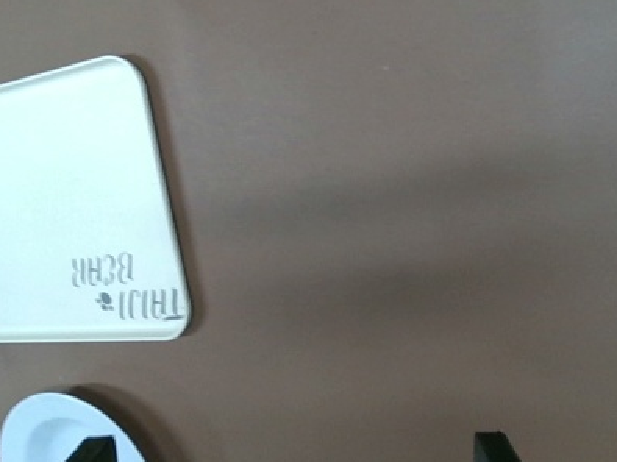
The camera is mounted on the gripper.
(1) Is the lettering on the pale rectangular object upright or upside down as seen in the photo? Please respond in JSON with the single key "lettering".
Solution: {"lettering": "upside down"}
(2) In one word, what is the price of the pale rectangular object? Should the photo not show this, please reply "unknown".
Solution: Unknown
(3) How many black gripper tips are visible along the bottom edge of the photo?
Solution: Two tips
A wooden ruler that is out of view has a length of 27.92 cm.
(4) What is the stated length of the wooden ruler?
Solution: The stated length of the wooden ruler is 27.92 cm.
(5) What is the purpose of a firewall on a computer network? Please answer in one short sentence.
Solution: A firewall filters network traffic to block unauthorised connections.
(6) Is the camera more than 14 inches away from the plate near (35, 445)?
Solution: Yes
